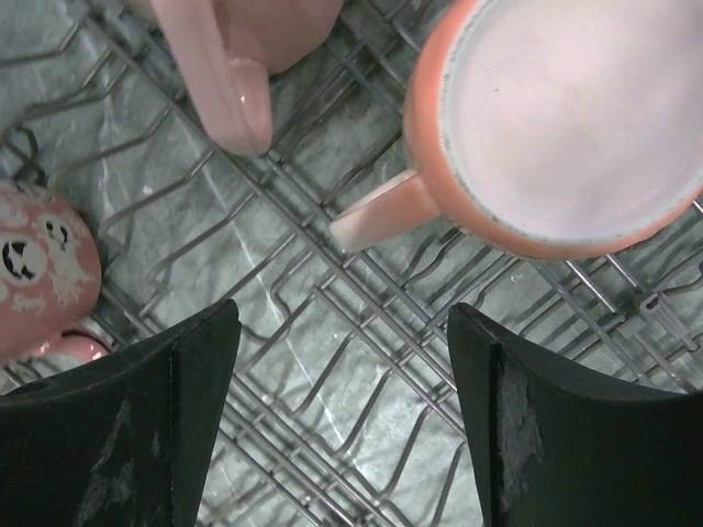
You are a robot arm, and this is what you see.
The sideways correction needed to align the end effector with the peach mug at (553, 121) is 5.2 cm right.
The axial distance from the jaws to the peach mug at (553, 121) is 1.4 cm.
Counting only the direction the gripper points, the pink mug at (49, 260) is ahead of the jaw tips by 3.9 cm.
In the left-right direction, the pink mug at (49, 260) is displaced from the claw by 13.6 cm left.
